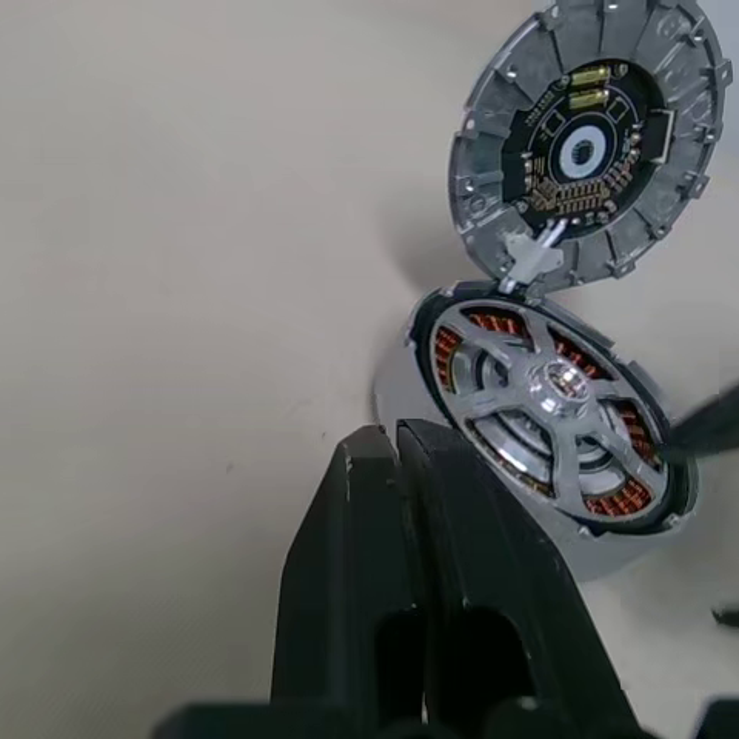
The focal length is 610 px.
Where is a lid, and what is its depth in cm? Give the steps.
Location: (587, 139)
Opposite edges: (453, 148), (713, 148)
Size in the image = 713 - 453 = 260 px
Physical size ≈ 8.1 cm
Distance = focal length · physical size / size in the image = 610 · 8.1 / 260 = 19.0 cm
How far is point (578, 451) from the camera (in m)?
0.17
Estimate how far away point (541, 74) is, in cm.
16.9
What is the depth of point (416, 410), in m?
0.15
